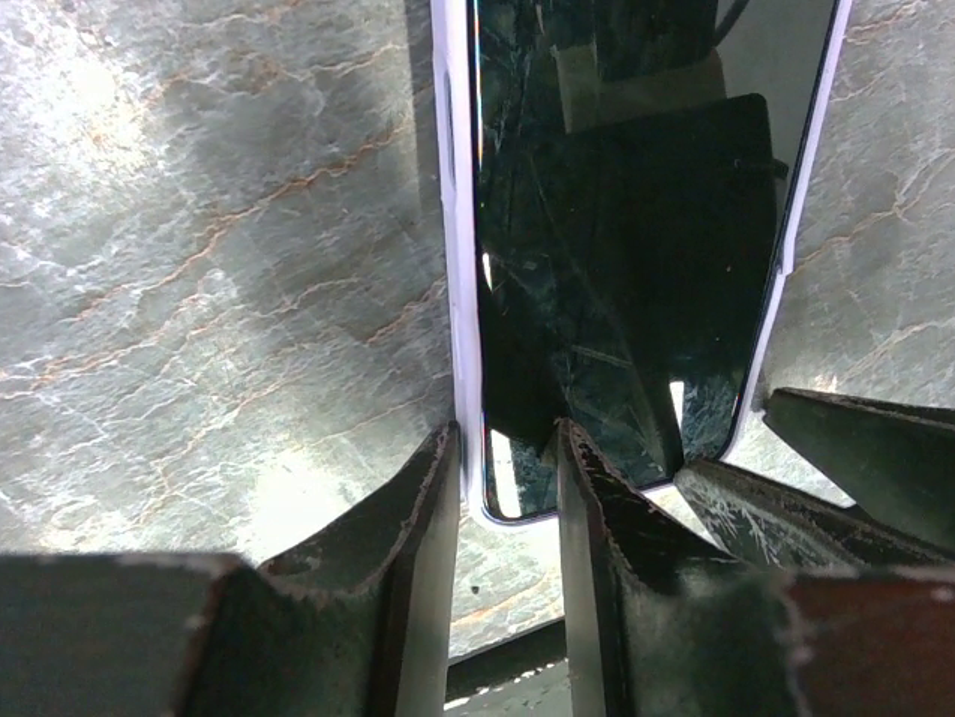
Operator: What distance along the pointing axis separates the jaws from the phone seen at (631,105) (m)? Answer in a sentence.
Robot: The phone seen at (631,105) lies ahead of the gripper tips, along the gripper axis, by 0.029 m.
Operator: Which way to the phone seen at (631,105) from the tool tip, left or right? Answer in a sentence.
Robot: Relative to the gripper, the phone seen at (631,105) is on the right.
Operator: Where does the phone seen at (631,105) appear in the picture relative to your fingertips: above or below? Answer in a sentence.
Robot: The phone seen at (631,105) appears above the fingertips in the picture.
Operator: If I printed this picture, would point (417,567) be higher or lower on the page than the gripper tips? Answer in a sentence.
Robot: In the picture, point (417,567) appears lower than the gripper tips.
